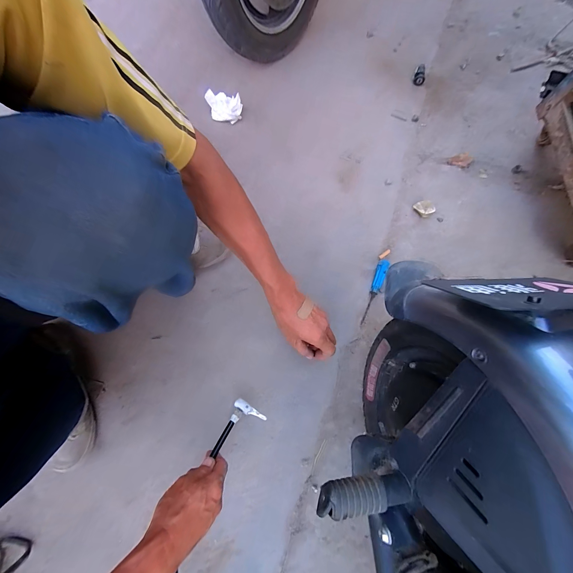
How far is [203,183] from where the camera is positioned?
35.0 cm

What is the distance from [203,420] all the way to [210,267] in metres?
0.305

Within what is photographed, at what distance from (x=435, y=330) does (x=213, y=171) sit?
33.1 cm

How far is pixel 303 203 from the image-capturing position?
2.089ft

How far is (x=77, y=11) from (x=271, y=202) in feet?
1.544

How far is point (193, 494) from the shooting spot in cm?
34.5

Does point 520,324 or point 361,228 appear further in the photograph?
point 361,228

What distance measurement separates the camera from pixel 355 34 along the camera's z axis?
771 millimetres

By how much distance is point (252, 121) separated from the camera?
67.6cm

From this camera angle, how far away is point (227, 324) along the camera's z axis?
1.850ft

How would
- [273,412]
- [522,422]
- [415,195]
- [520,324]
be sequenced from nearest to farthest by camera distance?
[522,422] → [520,324] → [273,412] → [415,195]

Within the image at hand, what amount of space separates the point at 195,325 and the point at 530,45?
1198 millimetres

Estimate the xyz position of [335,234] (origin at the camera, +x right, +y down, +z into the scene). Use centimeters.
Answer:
(11.2, -11.9, 60.7)

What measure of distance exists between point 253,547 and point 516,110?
3.786 feet

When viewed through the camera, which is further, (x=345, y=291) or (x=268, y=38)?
(x=268, y=38)

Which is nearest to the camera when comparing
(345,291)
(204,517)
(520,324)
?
(520,324)

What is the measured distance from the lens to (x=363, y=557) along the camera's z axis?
1.476ft

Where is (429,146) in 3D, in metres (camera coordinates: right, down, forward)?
(0.368, -0.361, 0.681)

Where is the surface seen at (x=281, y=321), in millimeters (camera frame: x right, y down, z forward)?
(-8, 60, 446)

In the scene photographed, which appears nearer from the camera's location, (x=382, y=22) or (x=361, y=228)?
(x=361, y=228)

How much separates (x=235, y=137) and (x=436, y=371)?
2.209ft

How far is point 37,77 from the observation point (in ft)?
0.618

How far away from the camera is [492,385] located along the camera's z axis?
222mm
